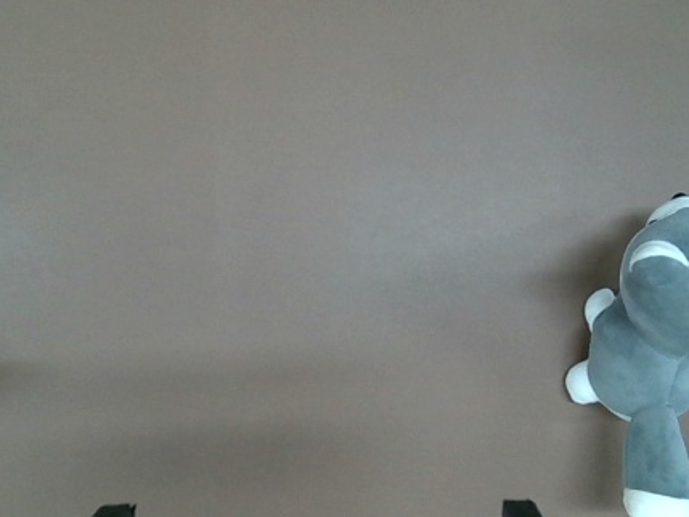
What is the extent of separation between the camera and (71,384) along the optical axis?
60.4cm

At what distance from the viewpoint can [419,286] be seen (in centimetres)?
59.9

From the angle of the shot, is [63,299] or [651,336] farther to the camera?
[63,299]

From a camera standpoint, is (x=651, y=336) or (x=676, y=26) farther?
(x=676, y=26)

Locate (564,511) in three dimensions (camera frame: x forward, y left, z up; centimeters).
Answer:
(58.9, -21.5, -24.7)

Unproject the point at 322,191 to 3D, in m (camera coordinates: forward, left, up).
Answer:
(0.604, 0.021, 0.064)

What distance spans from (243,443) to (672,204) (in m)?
0.446

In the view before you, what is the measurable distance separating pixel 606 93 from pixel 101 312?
0.532 m

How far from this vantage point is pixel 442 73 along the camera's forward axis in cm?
60.5

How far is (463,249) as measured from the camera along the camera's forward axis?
59.9cm

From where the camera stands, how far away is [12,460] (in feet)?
1.980

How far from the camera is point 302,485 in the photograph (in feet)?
1.957

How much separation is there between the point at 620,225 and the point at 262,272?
35.0cm

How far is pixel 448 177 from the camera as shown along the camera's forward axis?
602mm

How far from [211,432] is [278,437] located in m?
0.066

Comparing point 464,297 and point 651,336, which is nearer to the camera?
point 651,336

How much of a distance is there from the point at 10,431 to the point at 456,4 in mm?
601

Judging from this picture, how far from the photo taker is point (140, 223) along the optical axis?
60.7 cm

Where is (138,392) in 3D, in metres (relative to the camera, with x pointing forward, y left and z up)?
(0.603, 0.200, -0.131)

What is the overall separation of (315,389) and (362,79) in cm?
30.3

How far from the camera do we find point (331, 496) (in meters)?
0.595
